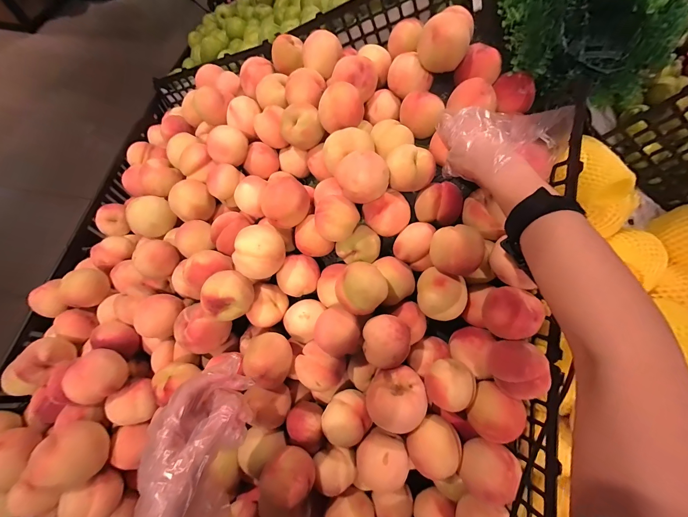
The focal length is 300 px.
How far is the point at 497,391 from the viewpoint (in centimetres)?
38.4

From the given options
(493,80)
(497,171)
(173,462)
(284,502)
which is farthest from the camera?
(493,80)

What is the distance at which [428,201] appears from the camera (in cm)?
43.3

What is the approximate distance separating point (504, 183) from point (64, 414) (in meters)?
0.698

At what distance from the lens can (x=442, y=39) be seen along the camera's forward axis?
420 millimetres

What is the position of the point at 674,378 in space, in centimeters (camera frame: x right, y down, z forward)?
(19.7, 7.1, 17.8)

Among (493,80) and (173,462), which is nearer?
(173,462)

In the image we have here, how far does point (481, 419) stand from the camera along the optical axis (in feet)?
1.240

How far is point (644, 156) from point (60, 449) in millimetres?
895

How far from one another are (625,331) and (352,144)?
1.163 feet

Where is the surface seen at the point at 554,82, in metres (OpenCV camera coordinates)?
(0.326, -0.272, 0.460)

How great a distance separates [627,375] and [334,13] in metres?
0.662

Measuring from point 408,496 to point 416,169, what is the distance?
0.487 meters

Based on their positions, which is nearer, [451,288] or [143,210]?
[451,288]

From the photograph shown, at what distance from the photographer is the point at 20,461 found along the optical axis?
0.417m

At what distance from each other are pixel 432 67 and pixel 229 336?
1.741ft

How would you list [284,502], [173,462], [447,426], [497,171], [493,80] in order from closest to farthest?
[173,462]
[497,171]
[284,502]
[447,426]
[493,80]

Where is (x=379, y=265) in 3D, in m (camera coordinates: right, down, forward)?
(0.053, 0.010, 0.439)

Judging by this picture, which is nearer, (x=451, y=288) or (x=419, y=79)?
(x=451, y=288)

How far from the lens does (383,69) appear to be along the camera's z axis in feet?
1.684

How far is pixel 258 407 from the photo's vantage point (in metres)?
0.416

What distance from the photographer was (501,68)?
1.523 ft

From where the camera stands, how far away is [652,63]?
1.313ft
